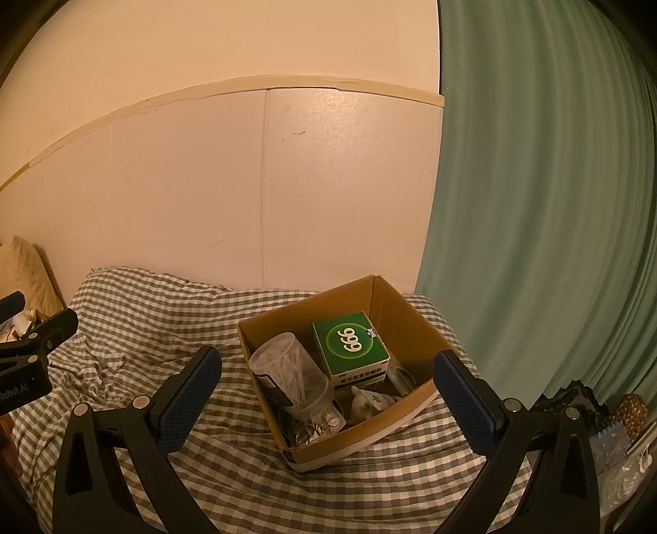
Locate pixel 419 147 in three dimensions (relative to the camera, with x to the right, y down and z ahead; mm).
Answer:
(168, -234, 405)

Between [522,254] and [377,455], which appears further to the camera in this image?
[522,254]

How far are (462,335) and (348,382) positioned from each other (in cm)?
65.1

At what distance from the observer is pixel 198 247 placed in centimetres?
47.7

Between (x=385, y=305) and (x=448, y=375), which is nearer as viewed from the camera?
(x=448, y=375)

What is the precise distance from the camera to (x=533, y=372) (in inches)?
32.32

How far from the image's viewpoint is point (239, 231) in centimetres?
46.8

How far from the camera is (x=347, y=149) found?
40.8cm

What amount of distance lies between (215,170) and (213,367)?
430 mm

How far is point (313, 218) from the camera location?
463 mm

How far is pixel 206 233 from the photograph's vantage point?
0.465 metres

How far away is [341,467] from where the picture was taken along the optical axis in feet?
0.750

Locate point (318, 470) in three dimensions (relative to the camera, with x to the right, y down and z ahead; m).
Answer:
(-0.013, 0.226, 0.222)

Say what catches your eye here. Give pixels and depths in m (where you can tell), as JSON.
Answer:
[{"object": "open cardboard box", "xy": [405, 321], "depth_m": 0.334}, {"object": "clear plastic cup", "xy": [287, 369]}, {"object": "grey-checked duvet", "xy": [164, 328], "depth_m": 0.411}, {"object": "teal curtain", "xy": [534, 226], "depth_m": 0.542}]

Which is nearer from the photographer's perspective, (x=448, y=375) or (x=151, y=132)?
(x=448, y=375)

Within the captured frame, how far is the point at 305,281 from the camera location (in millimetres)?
521

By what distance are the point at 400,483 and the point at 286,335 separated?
223 millimetres

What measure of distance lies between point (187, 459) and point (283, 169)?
1.511ft
